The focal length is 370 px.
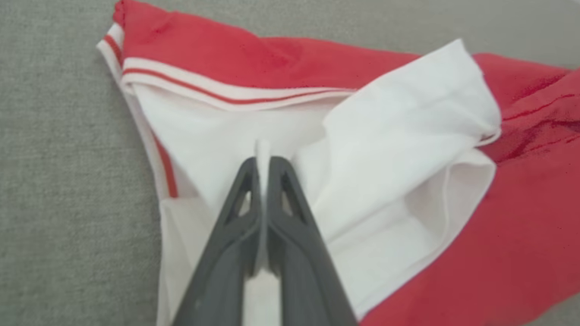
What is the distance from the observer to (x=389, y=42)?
0.247 meters

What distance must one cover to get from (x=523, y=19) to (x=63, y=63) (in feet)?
1.359

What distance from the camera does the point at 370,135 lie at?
0.419 ft

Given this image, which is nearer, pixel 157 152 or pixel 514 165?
pixel 157 152

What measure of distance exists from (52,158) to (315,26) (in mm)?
164

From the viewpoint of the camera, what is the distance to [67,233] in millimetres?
118

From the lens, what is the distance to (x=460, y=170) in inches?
5.68

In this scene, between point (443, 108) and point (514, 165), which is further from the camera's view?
point (514, 165)

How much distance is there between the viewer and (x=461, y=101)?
0.137m

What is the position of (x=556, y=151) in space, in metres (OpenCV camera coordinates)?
(0.150, -0.007, 0.222)

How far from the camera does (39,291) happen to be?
0.108 meters

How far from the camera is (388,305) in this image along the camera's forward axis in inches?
5.33

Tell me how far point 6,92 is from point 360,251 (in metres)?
0.143

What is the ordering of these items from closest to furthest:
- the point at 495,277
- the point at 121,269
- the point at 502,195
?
the point at 121,269 → the point at 495,277 → the point at 502,195

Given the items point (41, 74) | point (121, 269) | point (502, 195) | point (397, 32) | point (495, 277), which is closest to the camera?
point (121, 269)

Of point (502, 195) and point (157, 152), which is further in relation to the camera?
point (502, 195)

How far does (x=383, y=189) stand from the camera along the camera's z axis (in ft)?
0.411

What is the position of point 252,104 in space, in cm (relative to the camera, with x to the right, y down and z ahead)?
(-1.6, -2.5, 15.6)

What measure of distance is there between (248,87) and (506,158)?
0.481 ft

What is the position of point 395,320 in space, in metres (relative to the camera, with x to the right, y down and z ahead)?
(0.036, 0.054, 0.135)

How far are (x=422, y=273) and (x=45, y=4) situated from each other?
201 mm

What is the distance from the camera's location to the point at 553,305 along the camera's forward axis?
18.6 cm

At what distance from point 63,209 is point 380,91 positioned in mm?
115
